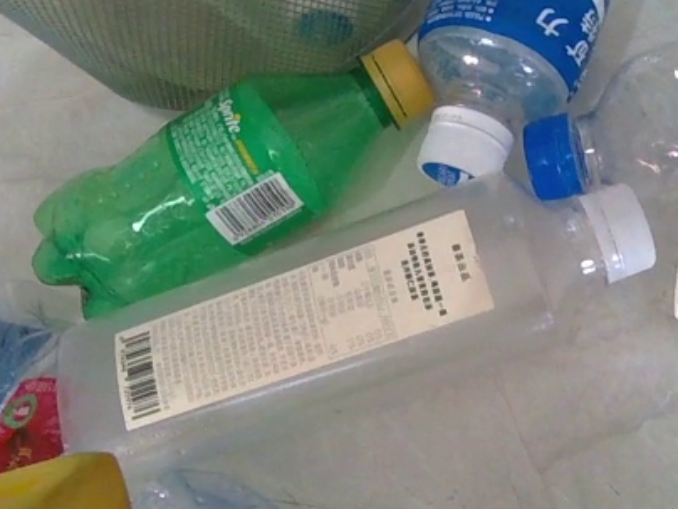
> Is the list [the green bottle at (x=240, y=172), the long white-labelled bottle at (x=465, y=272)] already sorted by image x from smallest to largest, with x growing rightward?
yes
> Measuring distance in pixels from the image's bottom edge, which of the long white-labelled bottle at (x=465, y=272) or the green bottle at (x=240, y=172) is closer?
the long white-labelled bottle
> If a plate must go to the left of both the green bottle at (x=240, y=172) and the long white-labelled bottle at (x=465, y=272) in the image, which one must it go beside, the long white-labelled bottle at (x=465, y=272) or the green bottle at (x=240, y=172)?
the green bottle
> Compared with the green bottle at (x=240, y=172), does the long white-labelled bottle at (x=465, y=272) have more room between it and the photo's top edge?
yes
